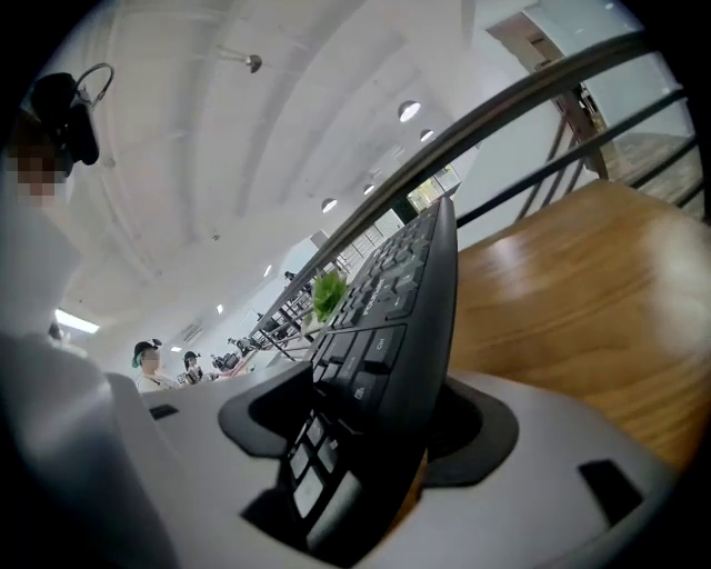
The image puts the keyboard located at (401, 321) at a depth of 3.9 inches.
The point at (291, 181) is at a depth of 160.5 inches.
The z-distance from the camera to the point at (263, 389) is 2.6 inches.
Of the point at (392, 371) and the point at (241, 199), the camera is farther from the point at (241, 199).
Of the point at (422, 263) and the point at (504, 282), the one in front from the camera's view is the point at (422, 263).
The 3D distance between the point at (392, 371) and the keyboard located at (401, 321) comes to 1.2 inches.
